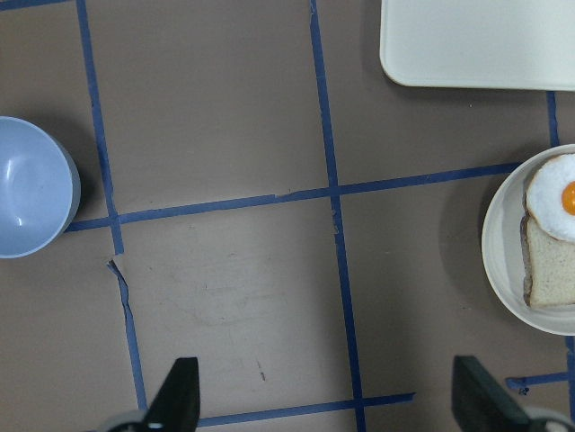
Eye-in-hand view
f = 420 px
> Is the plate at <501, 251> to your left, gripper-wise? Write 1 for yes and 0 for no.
0
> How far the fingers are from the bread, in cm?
~37.4 centimeters
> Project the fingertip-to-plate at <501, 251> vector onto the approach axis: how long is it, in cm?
~28.7 centimeters
